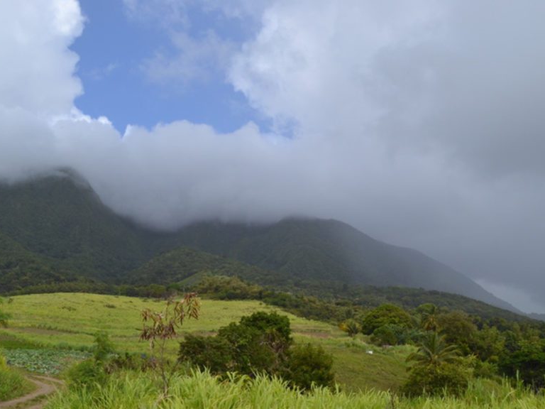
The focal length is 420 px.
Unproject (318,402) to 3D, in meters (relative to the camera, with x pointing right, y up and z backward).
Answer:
(0.67, -2.88, -6.11)

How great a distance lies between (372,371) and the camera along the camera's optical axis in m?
37.4

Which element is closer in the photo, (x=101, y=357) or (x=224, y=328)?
(x=101, y=357)

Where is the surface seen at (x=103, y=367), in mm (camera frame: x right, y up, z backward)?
(-4365, -4216, -10862)

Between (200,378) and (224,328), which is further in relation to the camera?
(224,328)

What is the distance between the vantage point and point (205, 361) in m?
20.4

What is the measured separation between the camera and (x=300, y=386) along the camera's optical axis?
85.4 feet

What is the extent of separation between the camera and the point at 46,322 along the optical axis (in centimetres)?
5157

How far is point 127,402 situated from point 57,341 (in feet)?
124

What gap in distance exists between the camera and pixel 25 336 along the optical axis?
3908 centimetres

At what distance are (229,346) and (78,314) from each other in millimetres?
47195

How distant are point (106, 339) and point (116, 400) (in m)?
9.17

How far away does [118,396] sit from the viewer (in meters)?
6.38

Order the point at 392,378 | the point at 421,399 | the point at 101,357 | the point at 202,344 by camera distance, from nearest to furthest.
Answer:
the point at 421,399
the point at 101,357
the point at 202,344
the point at 392,378

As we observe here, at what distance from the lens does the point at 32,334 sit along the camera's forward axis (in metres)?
42.5

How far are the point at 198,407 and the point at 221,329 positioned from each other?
784 inches

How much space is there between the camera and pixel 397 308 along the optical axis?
253 ft

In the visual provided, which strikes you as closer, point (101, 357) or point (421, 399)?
point (421, 399)

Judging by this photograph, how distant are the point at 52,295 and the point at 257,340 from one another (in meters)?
66.1

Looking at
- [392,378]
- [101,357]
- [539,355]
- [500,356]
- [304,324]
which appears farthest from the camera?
[304,324]

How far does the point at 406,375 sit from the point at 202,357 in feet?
85.3

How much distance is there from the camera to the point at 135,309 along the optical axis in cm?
7235

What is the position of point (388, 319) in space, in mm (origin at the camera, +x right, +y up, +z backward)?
(19343, -19293, -69876)
